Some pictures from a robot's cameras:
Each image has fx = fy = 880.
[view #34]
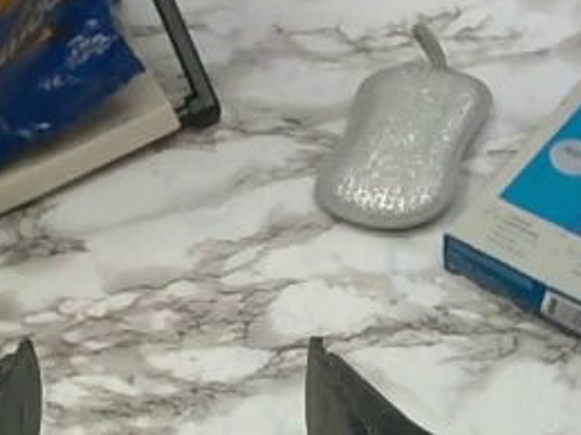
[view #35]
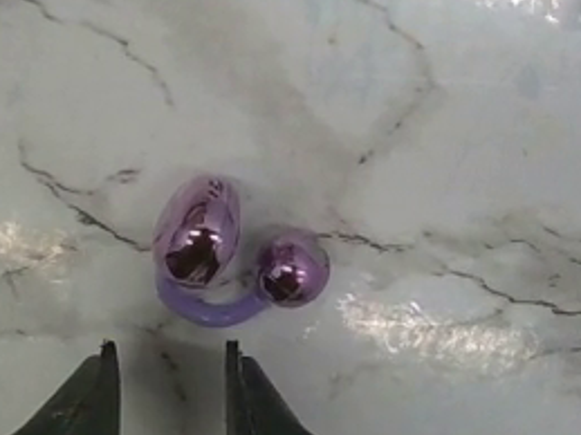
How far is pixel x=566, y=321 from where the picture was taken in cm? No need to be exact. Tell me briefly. Looking through the camera, pixel x=566, y=321 is about 16 cm away.
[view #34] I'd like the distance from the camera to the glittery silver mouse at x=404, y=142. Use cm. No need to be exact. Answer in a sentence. The glittery silver mouse at x=404, y=142 has a depth from the camera of 60 cm.
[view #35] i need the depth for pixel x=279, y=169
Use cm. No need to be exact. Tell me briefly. From the lens, pixel x=279, y=169 is about 15 cm away.
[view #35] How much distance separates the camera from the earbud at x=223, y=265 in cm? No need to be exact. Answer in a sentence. The camera sees the earbud at x=223, y=265 at a depth of 14 cm.
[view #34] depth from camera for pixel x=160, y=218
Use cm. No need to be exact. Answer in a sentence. The distance between the camera and pixel x=160, y=218 comes out to 61 cm.
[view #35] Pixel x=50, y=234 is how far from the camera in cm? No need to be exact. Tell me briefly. Along the camera's viewing axis, pixel x=50, y=234 is 15 cm out.
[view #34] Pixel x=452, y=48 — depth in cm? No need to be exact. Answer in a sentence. As far as I can tell, pixel x=452, y=48 is 69 cm from the camera.
